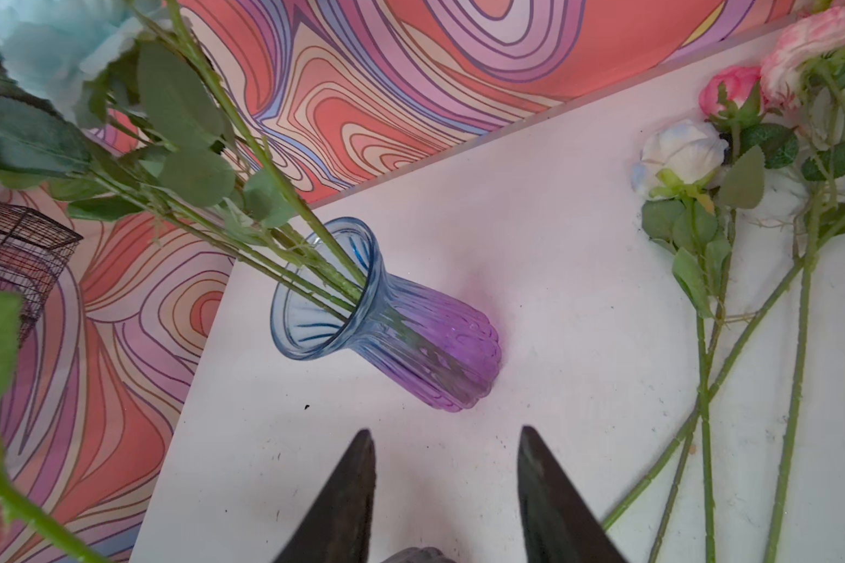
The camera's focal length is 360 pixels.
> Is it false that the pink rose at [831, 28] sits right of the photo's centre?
No.
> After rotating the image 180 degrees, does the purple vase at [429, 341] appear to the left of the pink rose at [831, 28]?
No.
